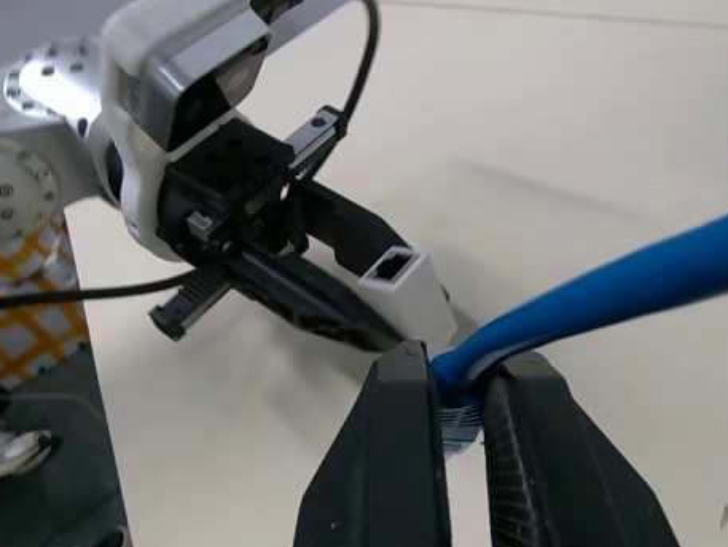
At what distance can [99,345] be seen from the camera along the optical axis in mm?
387

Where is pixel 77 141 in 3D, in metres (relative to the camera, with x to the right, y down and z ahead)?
(-0.113, -0.052, 0.252)

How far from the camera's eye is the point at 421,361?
8.6 centimetres

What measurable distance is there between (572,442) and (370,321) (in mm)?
135

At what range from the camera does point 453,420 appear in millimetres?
96

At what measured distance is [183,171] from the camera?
0.705ft

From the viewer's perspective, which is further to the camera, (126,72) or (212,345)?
(212,345)

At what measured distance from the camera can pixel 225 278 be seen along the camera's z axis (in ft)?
0.74

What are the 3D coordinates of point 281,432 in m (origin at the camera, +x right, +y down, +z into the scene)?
(-0.035, 0.068, 0.262)

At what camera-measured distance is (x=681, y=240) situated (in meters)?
0.06

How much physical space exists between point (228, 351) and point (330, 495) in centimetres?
26.3

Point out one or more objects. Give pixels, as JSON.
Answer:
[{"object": "blue cable", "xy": [682, 263]}]

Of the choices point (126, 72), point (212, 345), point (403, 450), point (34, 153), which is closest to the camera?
point (403, 450)

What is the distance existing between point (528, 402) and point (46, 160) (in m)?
0.24

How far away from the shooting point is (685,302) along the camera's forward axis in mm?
57

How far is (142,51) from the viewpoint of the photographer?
17.0cm

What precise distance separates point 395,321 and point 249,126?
9.4 cm

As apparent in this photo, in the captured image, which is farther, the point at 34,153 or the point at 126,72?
the point at 34,153
